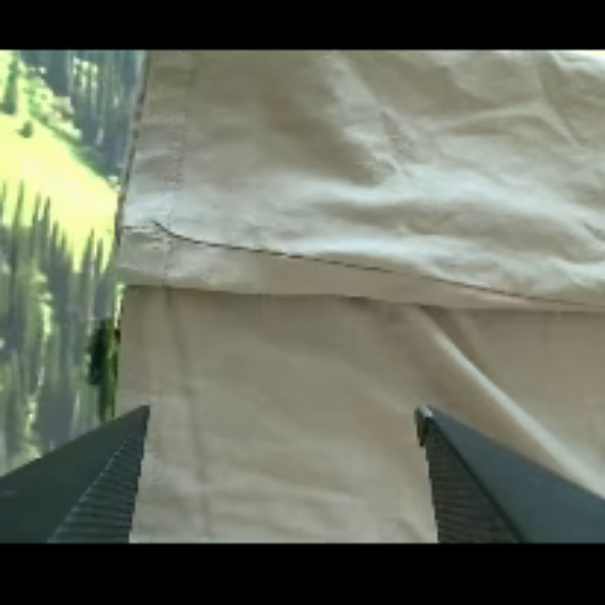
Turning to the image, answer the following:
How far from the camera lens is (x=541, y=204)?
400 millimetres

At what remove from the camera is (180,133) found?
360 mm

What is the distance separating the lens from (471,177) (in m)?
0.392

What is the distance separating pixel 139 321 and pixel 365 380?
12.3 centimetres

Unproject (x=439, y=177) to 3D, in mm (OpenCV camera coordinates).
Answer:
(74, -68, 387)

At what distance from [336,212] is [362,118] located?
0.054 m

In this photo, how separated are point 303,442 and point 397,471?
5.5cm

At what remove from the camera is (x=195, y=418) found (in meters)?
0.363

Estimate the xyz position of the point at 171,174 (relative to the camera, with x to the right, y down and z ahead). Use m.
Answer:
(-0.066, -0.065, 0.357)

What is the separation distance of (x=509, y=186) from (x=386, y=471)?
17.2cm

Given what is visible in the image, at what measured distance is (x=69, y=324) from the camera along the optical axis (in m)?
0.360

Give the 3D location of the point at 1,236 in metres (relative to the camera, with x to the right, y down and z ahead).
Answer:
(-0.152, -0.034, 0.353)

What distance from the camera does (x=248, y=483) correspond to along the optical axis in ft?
1.210

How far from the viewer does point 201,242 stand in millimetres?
355

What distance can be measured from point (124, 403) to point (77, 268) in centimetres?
7.4

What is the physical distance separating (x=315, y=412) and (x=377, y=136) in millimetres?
151

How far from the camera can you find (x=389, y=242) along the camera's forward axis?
1.228 feet

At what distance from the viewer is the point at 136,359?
356 mm
